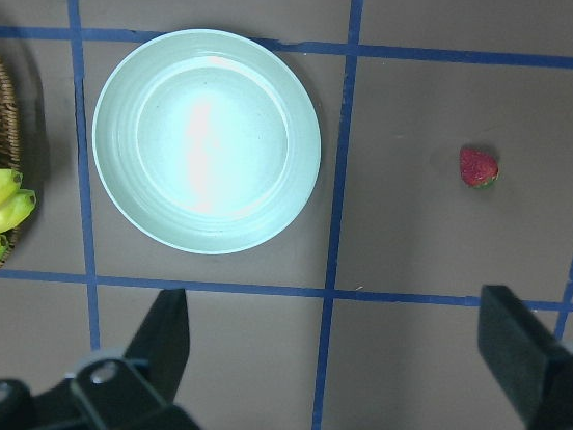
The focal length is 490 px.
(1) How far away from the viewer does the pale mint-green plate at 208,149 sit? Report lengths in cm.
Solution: Roughly 43.3cm from the viewpoint.
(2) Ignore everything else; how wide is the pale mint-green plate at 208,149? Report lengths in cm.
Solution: The pale mint-green plate at 208,149: about 19.3cm.
